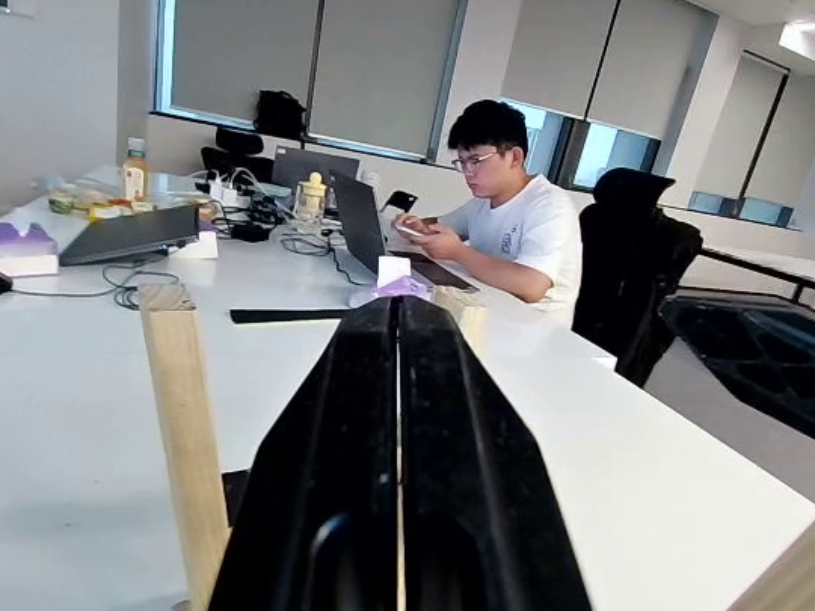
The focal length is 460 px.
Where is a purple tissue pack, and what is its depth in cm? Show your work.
Pixel: (5, 249)
Edges: (13, 227), (13, 276)
Span in pixels = 276 - 227 = 49 px
True span ≈ 7.8 cm
Depth = focal length × true span / span in pixels = 460 × 7.8 / 49 = 73.2 cm
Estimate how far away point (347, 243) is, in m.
1.235
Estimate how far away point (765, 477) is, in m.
0.564
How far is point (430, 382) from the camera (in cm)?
6.6
